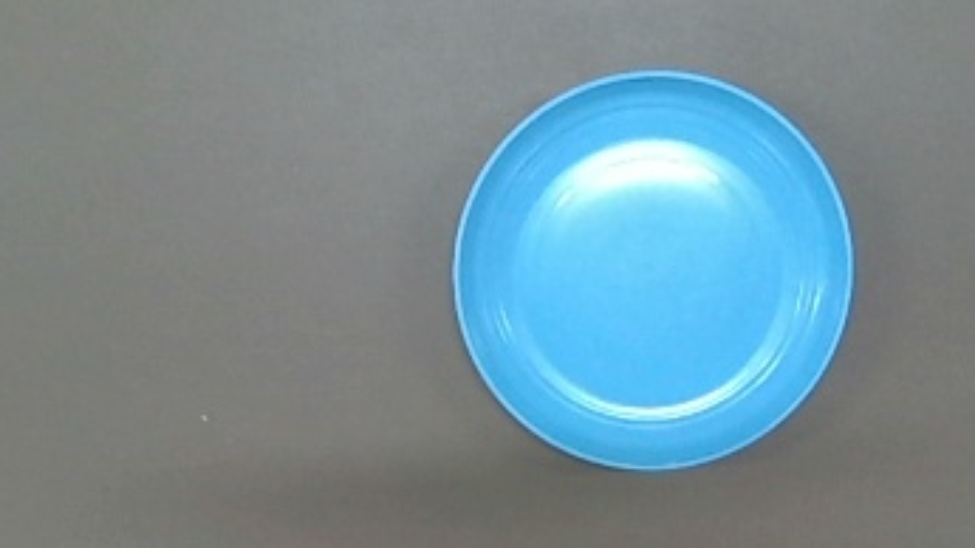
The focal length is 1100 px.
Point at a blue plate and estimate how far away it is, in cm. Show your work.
Position in the image: (651, 247)
Opposite edges: (456, 269), (852, 269)
Size in pixels = 852 - 456 = 396 px
Actual size ≈ 19.6 cm
Depth = focal length * actual size / size in pixels = 1100 * 19.6 / 396 = 54.4 cm
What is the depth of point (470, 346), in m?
0.551
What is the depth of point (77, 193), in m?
0.566
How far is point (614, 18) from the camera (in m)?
0.545
